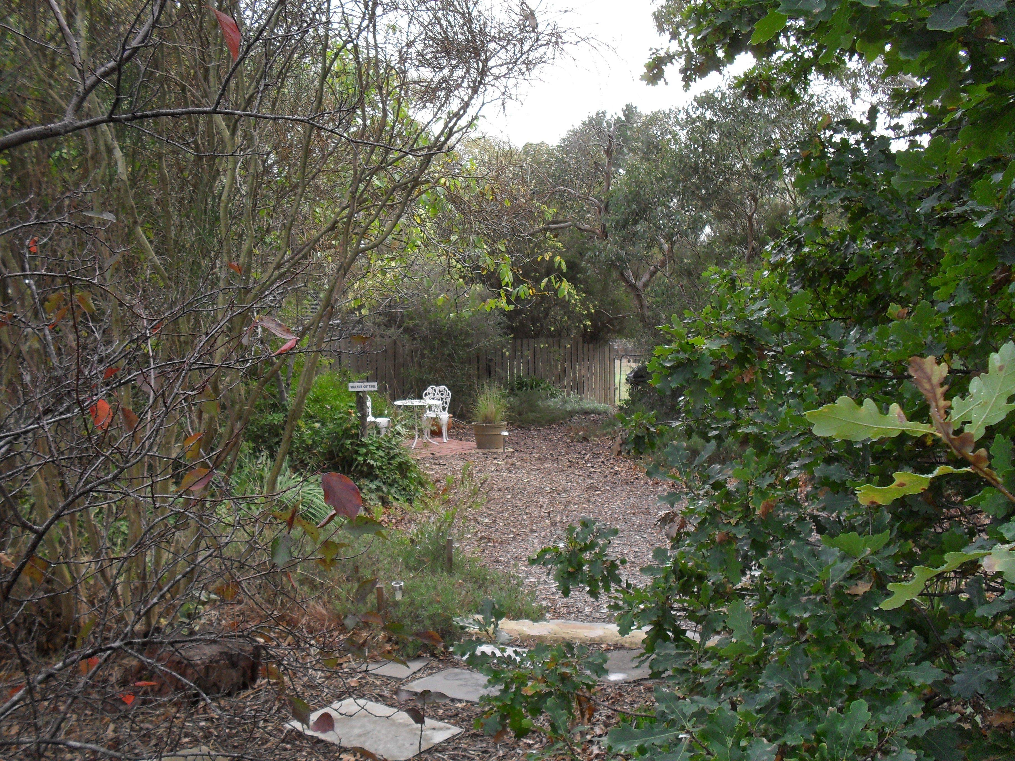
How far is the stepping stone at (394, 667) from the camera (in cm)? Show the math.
Endpoints: (358, 669), (428, 662)
True span: about 37.8 cm
Apparent span = sqrt((428 - 358)^2 + (669 - 662)^2) = 70 px
Focal length: about 710 px
Depth = focal length * true span / apparent span = 710 * 37.8 / 70 = 383.4 cm
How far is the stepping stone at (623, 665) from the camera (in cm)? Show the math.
Endpoints: (605, 667), (648, 664)
True span: about 23.1 cm
Apparent span = sqrt((648 - 605)^2 + (667 - 664)^2) = 43 px
Depth = focal length * true span / apparent span = 710 * 23.1 / 43 = 381.4 cm
